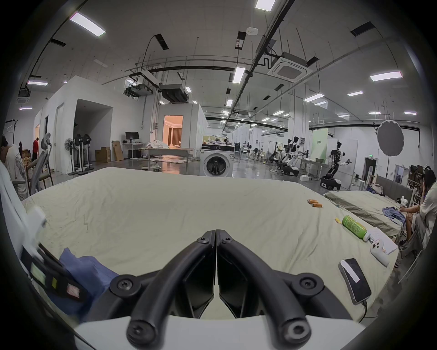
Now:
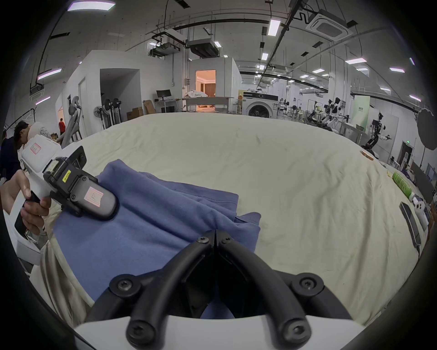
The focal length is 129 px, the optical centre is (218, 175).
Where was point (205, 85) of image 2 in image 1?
[173, 129]
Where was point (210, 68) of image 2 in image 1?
[178, 114]
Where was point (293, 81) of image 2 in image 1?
[255, 125]
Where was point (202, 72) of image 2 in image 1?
[171, 117]
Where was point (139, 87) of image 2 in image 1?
[110, 126]
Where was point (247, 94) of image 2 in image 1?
[206, 146]
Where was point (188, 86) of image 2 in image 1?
[156, 130]
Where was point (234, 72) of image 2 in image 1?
[200, 118]
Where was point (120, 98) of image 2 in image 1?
[91, 135]
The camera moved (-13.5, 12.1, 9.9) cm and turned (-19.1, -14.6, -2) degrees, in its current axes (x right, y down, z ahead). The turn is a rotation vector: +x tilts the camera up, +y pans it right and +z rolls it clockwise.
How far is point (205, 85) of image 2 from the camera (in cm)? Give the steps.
Match in image 1: (173, 129)
Lens distortion: too large to triangulate
Estimated depth ≈ 604.3 cm
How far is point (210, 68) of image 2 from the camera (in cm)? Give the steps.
Match in image 1: (178, 114)
Lens distortion: too large to triangulate
Estimated depth ≈ 528.4 cm
